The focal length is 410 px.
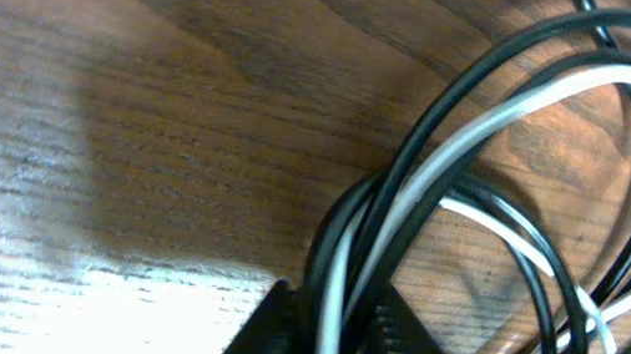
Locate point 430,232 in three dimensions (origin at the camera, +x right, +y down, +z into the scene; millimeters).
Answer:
(34, 16, 117)

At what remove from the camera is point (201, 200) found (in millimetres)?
95

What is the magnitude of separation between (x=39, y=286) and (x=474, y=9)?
0.120 meters

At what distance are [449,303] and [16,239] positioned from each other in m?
0.115

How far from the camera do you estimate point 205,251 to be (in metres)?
0.099

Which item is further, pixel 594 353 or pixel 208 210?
pixel 594 353

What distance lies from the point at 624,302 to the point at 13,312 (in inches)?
7.27

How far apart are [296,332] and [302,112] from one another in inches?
1.89

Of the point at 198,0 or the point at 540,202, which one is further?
the point at 540,202

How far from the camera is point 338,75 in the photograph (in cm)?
9.4

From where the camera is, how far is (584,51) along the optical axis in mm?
108

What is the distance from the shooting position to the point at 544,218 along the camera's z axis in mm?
129

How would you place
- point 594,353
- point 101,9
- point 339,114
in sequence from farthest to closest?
point 594,353
point 339,114
point 101,9

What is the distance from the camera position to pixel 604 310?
14.1 cm

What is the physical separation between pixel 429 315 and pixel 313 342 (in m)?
0.057

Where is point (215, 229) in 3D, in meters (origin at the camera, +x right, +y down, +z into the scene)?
(-0.024, 0.012, 0.098)

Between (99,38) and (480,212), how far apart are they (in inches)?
4.03

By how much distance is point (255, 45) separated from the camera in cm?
8.7

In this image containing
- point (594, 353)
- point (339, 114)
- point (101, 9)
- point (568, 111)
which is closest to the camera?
point (101, 9)

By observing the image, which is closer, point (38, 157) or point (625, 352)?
point (38, 157)

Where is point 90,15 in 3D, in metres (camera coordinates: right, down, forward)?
(-0.043, -0.031, 0.077)

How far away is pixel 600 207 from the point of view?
0.135 metres

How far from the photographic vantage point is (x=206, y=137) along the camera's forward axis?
91 mm
